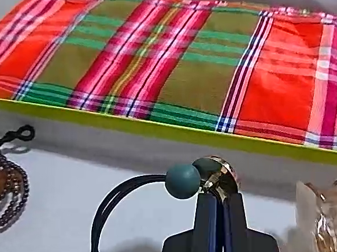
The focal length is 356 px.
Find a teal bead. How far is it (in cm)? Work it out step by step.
Pixel: (182, 180)
Edges: (183, 164), (183, 199)
Span in the image = 199 - 164 = 35 px
Real span ~ 1.3 cm
Distance = focal length * real span / span in the image = 356 * 1.3 / 35 = 13.2 cm
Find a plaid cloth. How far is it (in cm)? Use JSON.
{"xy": [334, 75], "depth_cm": 22.8}
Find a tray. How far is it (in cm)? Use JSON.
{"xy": [126, 124], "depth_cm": 17.9}
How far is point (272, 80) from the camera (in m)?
0.226
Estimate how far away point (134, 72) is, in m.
0.246
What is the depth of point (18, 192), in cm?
17.6
